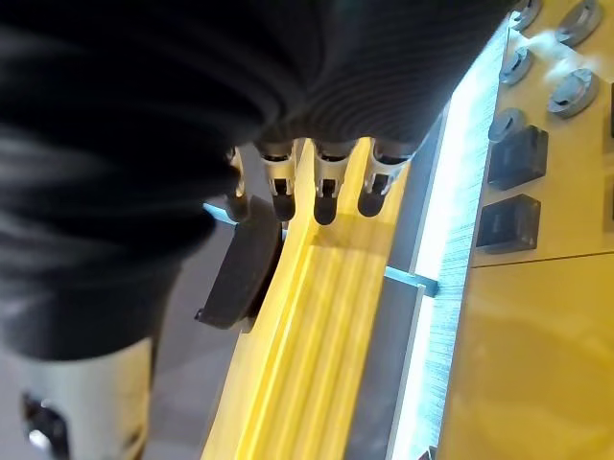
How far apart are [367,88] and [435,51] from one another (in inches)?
0.68

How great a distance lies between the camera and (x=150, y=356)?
0.089 m

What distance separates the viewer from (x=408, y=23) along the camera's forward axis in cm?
6.6

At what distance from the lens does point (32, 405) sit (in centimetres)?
8.5

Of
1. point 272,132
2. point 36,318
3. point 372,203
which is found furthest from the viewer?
point 372,203

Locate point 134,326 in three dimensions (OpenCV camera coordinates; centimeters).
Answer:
(-3.8, 2.0, 7.4)

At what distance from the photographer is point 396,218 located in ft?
0.780

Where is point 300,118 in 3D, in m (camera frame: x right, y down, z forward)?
(0.003, -0.041, 0.098)

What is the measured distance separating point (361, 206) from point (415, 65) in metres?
0.112

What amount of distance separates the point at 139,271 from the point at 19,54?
0.043m

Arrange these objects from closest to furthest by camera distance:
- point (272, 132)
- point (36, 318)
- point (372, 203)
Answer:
point (36, 318) < point (272, 132) < point (372, 203)

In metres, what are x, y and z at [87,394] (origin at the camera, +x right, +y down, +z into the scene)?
(-0.053, 0.039, 0.079)

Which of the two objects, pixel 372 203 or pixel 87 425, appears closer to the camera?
pixel 87 425

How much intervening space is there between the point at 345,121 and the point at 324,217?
0.407 ft

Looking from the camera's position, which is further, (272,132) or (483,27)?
(272,132)

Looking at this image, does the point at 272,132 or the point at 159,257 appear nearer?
the point at 159,257

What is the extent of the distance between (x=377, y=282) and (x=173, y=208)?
7.54 inches

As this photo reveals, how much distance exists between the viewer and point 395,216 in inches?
9.37

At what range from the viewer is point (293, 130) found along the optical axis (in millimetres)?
108

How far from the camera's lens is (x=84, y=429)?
88mm

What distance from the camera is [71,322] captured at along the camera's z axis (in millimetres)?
66

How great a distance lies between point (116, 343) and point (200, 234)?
33 millimetres

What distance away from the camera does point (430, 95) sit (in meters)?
0.087
